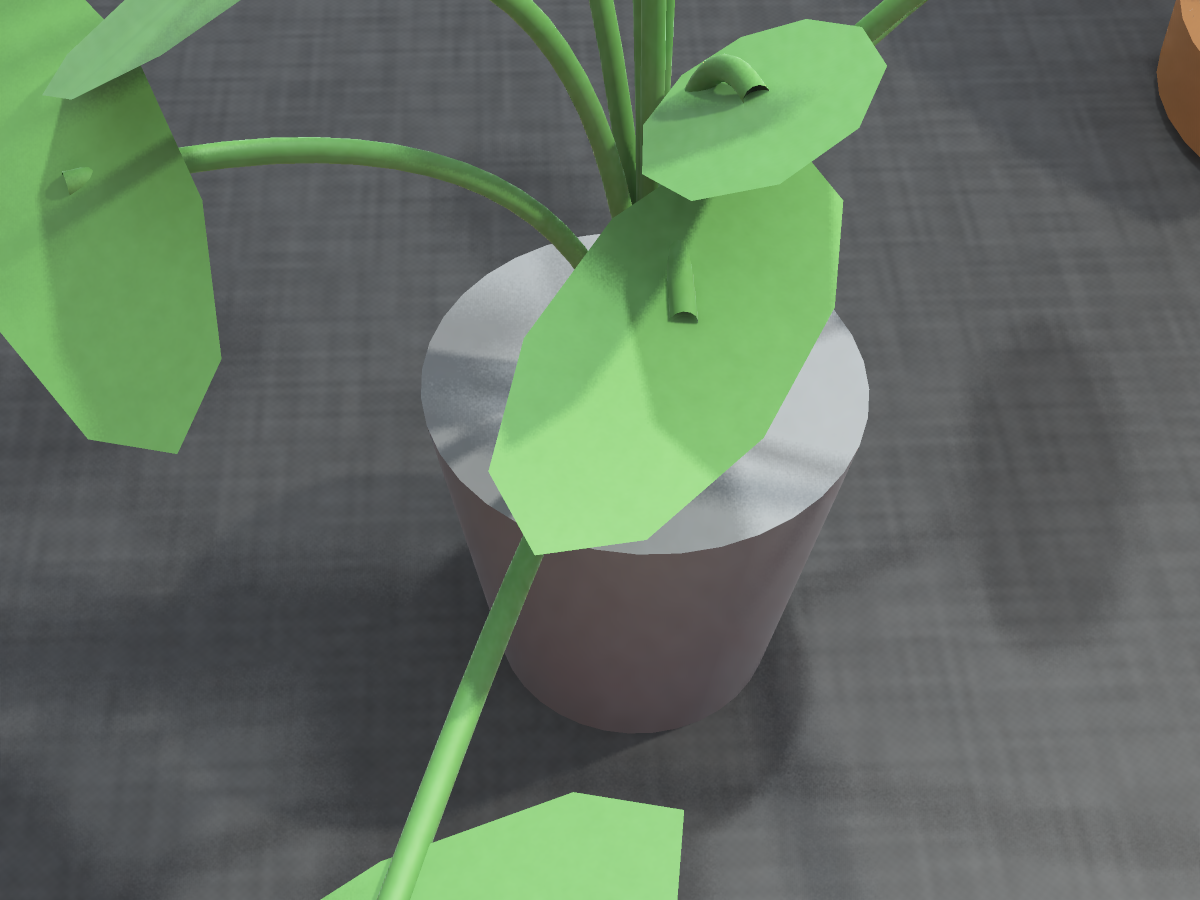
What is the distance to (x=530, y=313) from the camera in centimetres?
35.7

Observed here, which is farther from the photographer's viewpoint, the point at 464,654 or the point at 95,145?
the point at 464,654

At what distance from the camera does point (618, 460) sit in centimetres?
22.5

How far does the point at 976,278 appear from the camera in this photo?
1.582 feet

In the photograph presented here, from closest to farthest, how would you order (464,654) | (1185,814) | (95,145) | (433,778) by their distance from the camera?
(433,778) → (95,145) → (1185,814) → (464,654)

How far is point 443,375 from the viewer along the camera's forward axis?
34.5 cm

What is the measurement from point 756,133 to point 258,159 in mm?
81

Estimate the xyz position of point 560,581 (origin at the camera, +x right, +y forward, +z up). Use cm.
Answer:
(-0.7, 33.2, -2.5)

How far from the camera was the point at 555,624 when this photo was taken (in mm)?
349

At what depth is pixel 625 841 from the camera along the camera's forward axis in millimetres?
217

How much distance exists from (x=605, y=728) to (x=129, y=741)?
10.2 centimetres

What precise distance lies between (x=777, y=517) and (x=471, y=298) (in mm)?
82

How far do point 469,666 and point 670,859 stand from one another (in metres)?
0.041

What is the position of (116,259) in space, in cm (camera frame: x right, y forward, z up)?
(-6.8, 25.1, 2.7)

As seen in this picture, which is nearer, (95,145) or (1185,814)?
(95,145)

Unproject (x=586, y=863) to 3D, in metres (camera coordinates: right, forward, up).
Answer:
(-0.002, 0.215, -0.050)

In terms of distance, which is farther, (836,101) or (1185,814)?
(1185,814)

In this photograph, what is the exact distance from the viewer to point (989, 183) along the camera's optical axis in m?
0.509

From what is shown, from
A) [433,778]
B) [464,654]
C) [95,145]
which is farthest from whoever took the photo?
[464,654]

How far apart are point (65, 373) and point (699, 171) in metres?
0.093

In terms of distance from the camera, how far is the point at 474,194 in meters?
0.502

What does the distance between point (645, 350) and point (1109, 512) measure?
0.730 ft

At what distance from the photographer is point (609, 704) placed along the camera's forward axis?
372mm
